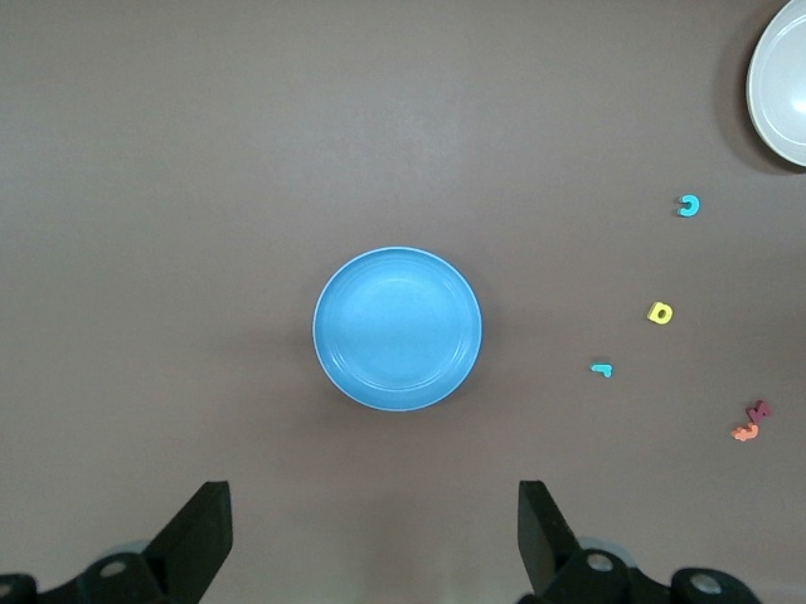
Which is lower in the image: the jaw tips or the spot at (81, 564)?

The spot at (81, 564)

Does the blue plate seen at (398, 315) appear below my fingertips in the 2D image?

No

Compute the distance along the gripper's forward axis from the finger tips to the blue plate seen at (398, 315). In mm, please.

About 427 mm

